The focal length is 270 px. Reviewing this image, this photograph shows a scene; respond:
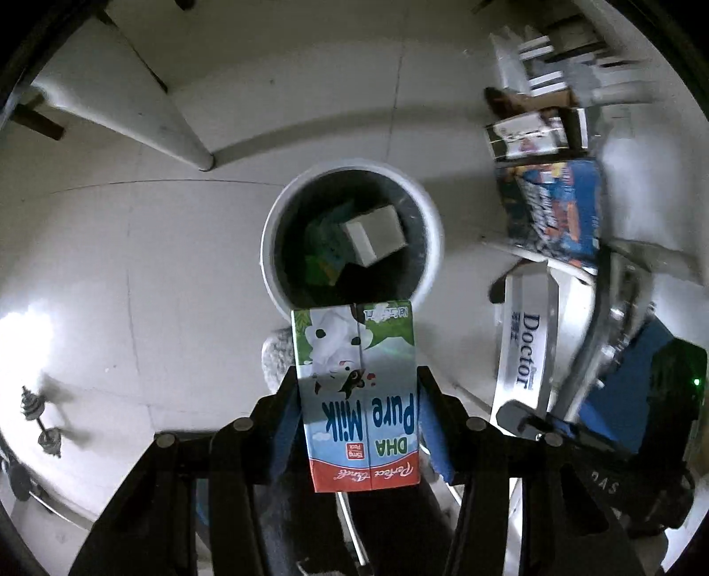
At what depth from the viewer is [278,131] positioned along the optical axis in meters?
0.498

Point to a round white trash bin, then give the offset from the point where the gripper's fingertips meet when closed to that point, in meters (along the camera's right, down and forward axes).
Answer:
[432, 221], offset (0.106, -0.149, 0.232)

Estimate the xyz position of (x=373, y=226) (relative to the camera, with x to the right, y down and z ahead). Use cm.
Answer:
(2.4, -11.4, 39.9)

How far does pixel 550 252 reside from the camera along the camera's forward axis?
59.0cm

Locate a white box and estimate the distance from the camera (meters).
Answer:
(377, 234), 0.406 meters

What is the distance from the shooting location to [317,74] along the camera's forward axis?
0.474 metres

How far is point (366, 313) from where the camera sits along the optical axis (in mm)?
109

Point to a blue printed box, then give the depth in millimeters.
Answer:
(558, 208), 502 millimeters

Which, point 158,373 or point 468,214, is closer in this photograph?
point 158,373

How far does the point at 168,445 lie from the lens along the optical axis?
2.32 inches

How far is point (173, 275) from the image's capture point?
1.685 ft

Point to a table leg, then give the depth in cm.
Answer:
[177, 129], 24.2 cm

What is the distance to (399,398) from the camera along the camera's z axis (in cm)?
10.3

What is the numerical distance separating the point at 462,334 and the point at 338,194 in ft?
1.875

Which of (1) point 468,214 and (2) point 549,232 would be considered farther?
(1) point 468,214

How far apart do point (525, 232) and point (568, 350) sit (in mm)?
554

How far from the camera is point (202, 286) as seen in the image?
54.1 centimetres

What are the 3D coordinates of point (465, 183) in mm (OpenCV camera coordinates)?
(297, -325, 652)

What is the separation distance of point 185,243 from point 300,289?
32.8 centimetres

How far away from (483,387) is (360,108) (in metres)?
0.964
